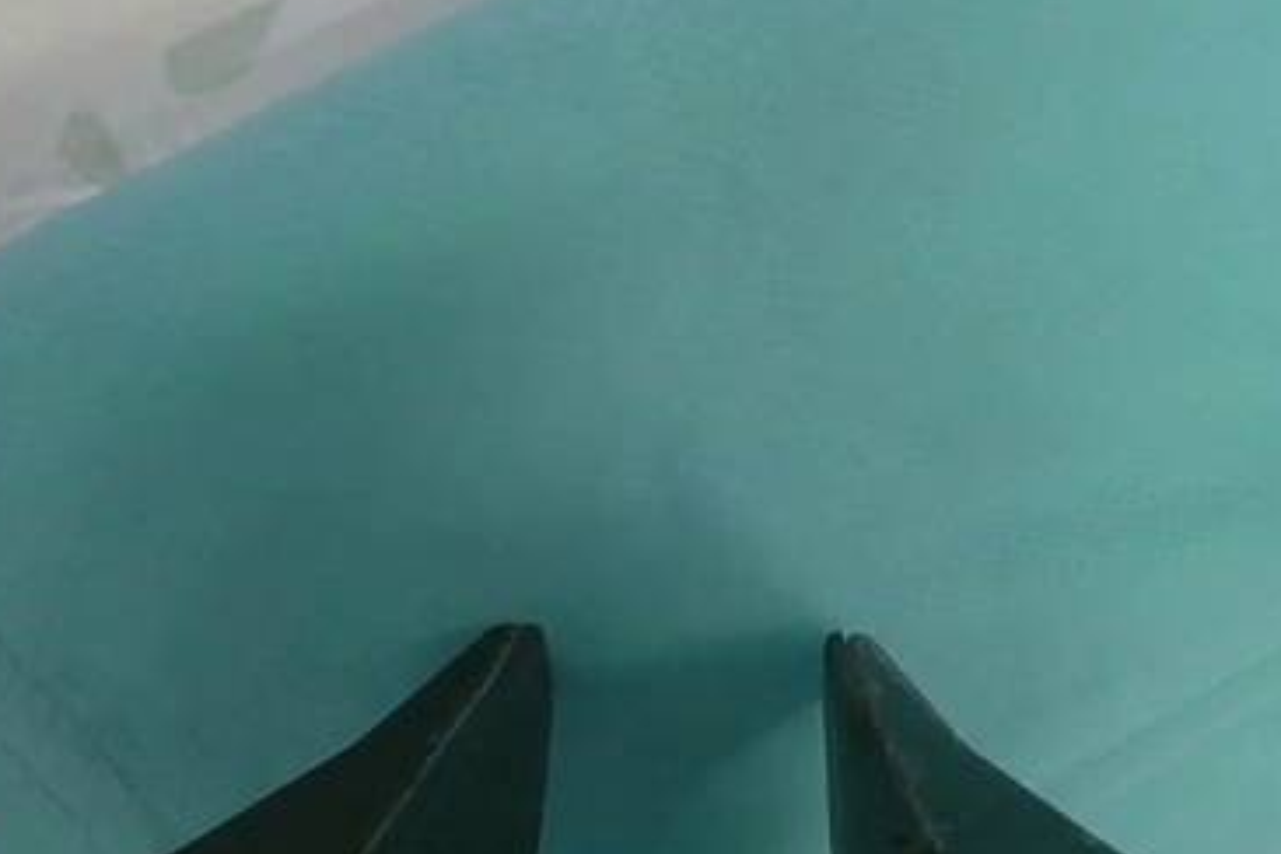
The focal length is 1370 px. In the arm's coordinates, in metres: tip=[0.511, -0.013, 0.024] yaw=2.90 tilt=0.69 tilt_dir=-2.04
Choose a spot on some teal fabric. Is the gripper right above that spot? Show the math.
Teal fabric: pixel (1191, 229)
Where the gripper would land: (672, 634)
Gap right in the picture ≈ 0.062 m
Gap up in the picture ≈ 0.046 m
Picture right, in the arm's axes = (cos(yaw), sin(yaw)) = (cos(2.90), sin(2.90)) = (-0.971, 0.239)
Picture up, in the arm's axes = (-sin(yaw), cos(yaw)) = (-0.239, -0.971)
Move = gap right × picture right + gap up × picture up = 0.062 × (-0.971, 0.239) + 0.046 × (-0.239, -0.971) = (-0.071, -0.030) m
Goal = tip + move = (0.511, -0.013) + (-0.071, -0.030) = (0.440, -0.043) m
Length of the move = √((-0.071)² + (-0.030)²) = 0.077 m
Lined up (within 0.02 m)? 0.077 ≥ 0.02, so no
